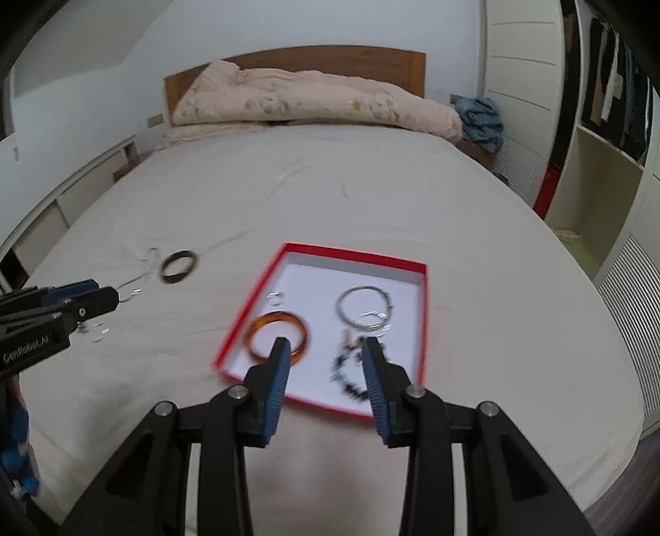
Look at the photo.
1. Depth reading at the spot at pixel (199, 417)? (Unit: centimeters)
6.7 centimetres
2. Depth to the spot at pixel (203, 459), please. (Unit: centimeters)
4.7 centimetres
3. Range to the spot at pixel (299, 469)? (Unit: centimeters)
18.5 centimetres
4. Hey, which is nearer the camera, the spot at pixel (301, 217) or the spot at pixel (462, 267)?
the spot at pixel (462, 267)
